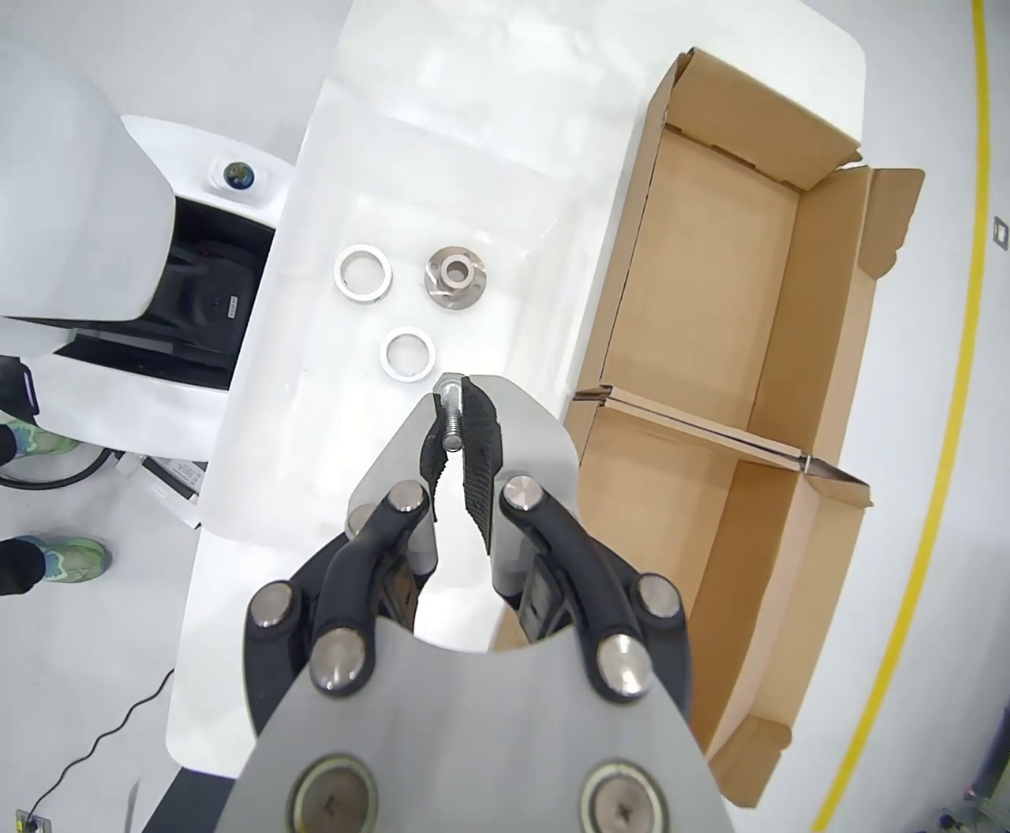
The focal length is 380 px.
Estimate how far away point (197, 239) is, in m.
0.664
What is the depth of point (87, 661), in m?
0.941
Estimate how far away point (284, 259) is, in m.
0.329
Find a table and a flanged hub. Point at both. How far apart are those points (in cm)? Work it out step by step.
Table: at (489, 103), depth ~ 35.3 cm
Flanged hub: at (454, 277), depth ~ 34.0 cm
Gap across the image ~ 17.5 cm
Depth gap = 35.3 - 34.0 = 1.3 cm
Total distance = sqrt(gap across the image**2 + depth gap**2) = sqrt(17.5**2 + 1.3**2) = 17.5 cm
